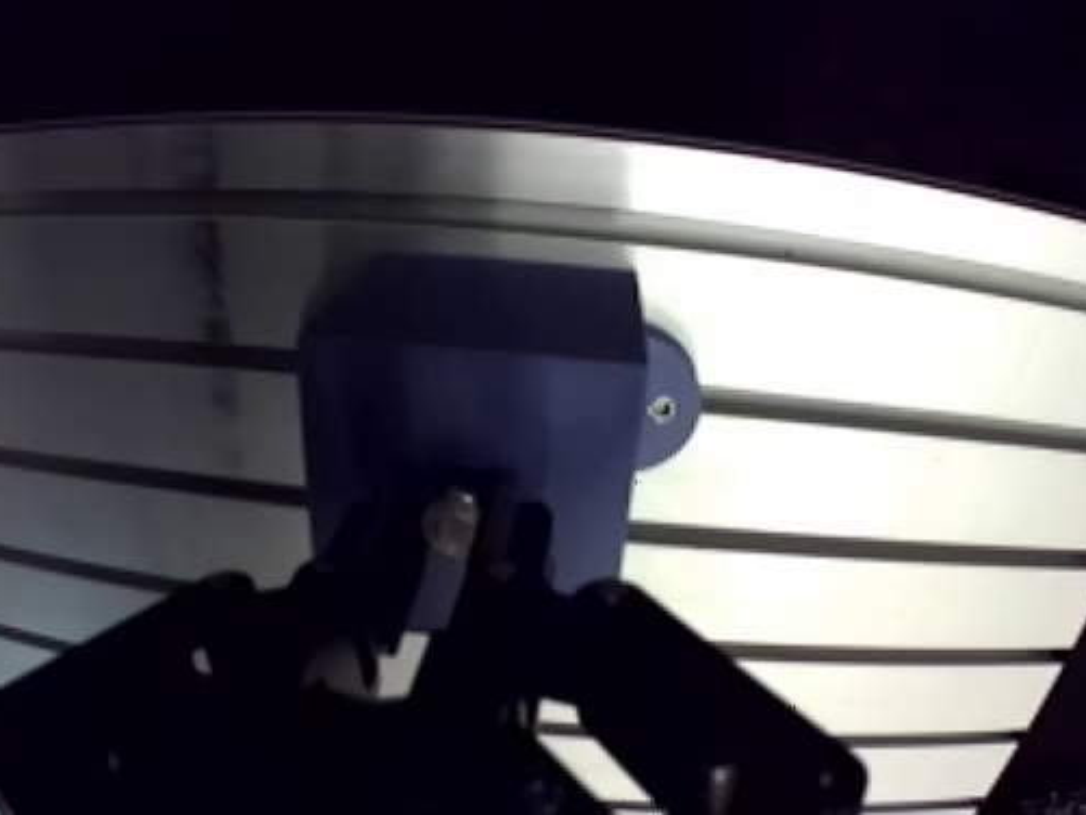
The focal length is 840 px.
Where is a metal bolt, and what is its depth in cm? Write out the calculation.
Pixel: (451, 516)
Edges: (440, 554), (461, 490)
Size in the image = √((461 - 440)² + (554 - 490)²) = 67 px
True size ≈ 1.5 cm
Depth = focal length · true size / size in the image = 840 · 1.5 / 67 = 18.8 cm
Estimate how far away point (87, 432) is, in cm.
25.6
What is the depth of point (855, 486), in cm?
26.3
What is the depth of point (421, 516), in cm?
17.8
